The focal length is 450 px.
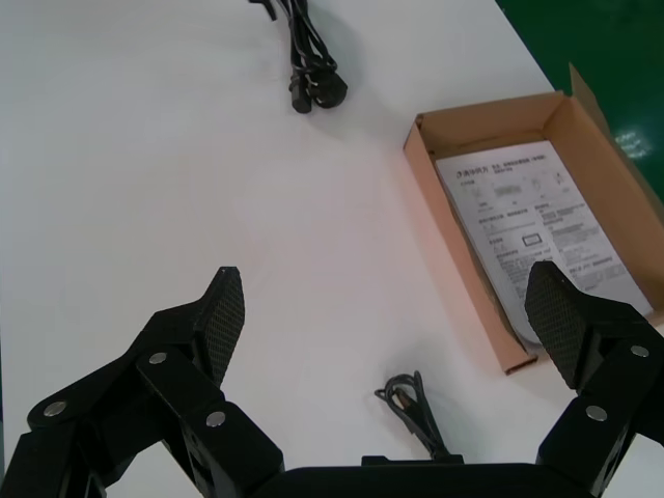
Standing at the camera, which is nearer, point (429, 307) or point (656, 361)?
point (656, 361)

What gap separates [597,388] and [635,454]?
1.220 ft

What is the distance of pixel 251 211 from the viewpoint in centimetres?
41.5

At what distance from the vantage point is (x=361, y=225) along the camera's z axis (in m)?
0.42

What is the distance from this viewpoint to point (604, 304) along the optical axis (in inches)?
4.64

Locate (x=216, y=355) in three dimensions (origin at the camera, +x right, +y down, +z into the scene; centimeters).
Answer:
(-3.0, 2.8, 12.1)

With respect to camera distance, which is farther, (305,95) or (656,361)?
(305,95)

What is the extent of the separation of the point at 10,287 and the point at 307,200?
0.806 ft

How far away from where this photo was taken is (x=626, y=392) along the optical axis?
81mm

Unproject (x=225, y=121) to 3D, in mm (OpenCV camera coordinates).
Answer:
(-105, -127, 458)

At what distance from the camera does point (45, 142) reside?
1.366 feet

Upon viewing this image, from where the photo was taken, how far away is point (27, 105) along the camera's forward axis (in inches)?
17.00

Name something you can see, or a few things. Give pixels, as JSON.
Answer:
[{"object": "thin coiled cable", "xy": [412, 406]}, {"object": "power cable", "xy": [313, 73]}]

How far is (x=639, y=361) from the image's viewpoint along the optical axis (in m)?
0.09

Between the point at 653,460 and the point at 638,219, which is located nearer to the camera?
the point at 653,460

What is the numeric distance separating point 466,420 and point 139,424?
0.31 meters

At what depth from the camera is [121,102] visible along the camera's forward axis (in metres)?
0.45

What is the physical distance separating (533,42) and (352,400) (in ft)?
5.96
